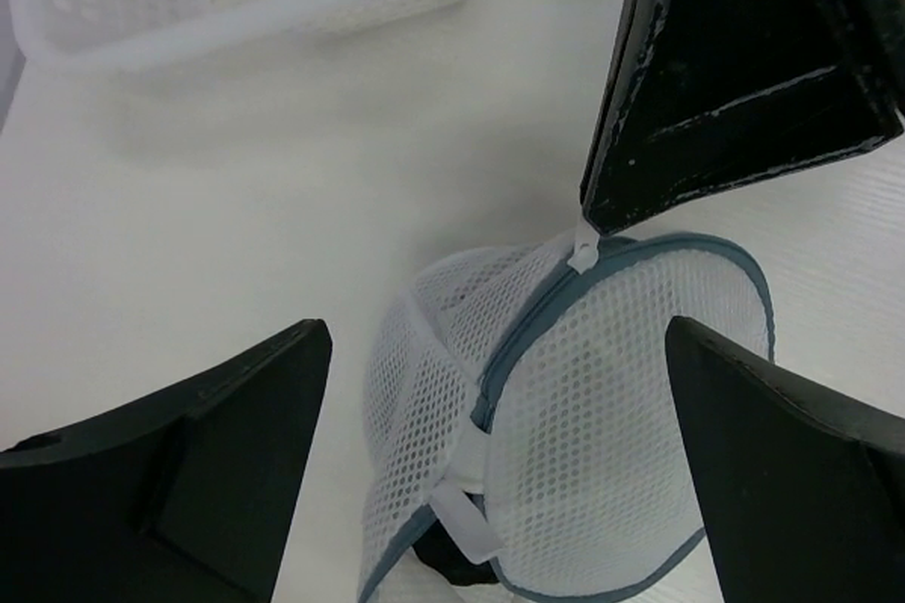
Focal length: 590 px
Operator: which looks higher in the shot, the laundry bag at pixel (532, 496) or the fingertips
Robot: the fingertips
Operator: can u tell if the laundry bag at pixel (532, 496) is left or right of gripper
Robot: right
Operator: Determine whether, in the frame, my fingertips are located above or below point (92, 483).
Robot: above
